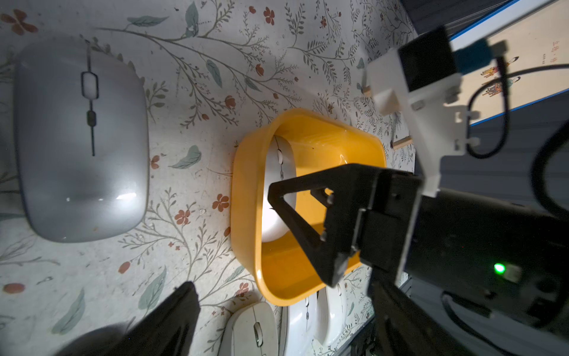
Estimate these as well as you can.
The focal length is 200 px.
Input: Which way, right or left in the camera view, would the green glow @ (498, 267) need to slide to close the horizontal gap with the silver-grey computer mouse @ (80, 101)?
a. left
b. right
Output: a.
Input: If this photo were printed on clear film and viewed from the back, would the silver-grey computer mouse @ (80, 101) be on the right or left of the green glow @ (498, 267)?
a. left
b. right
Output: b.
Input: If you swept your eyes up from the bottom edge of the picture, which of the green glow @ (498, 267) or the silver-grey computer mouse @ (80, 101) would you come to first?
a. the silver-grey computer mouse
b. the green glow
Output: b.
